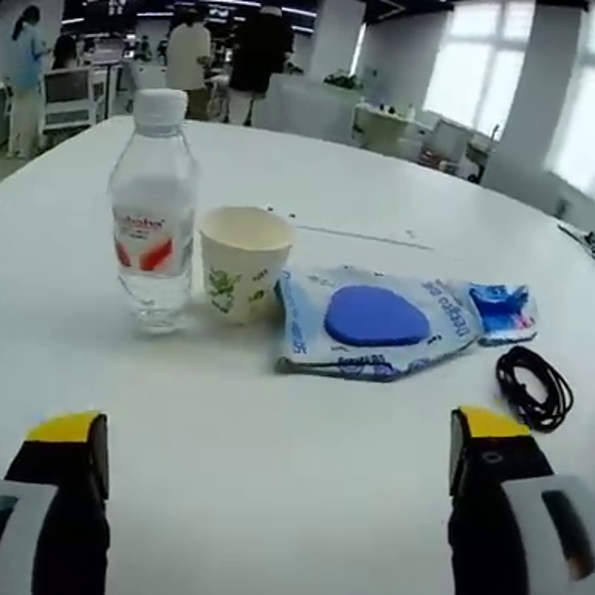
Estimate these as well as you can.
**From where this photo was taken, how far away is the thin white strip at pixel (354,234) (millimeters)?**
451

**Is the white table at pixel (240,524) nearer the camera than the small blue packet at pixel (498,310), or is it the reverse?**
white table

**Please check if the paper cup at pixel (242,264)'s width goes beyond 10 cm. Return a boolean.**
false

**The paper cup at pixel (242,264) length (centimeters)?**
9.5

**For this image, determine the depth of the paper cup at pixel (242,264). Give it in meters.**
0.227

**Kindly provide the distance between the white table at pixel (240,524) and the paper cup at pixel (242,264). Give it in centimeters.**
17.0

